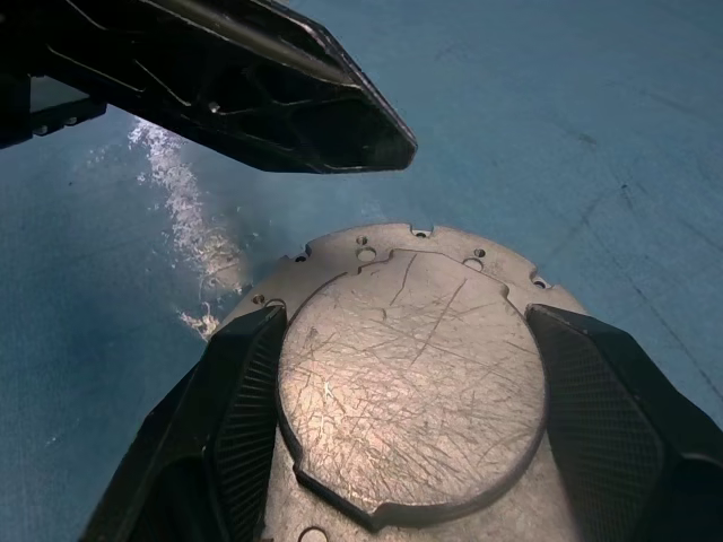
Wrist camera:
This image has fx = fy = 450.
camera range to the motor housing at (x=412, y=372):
3.5 in.
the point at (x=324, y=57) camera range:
3.1 in.
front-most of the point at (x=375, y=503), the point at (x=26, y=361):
The point at (x=375, y=503).
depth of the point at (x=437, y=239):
4.7 in.
